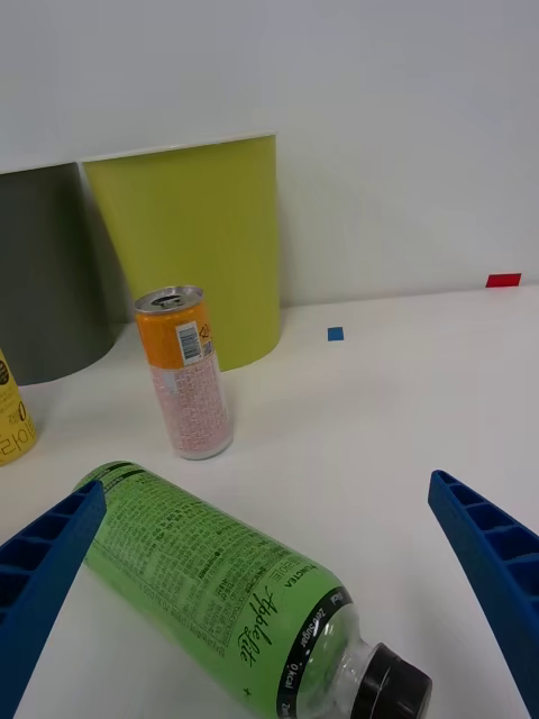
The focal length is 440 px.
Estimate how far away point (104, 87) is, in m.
0.512
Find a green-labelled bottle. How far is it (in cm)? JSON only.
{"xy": [225, 585], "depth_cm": 19.1}
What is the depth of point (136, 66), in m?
0.501
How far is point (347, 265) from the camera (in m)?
0.609
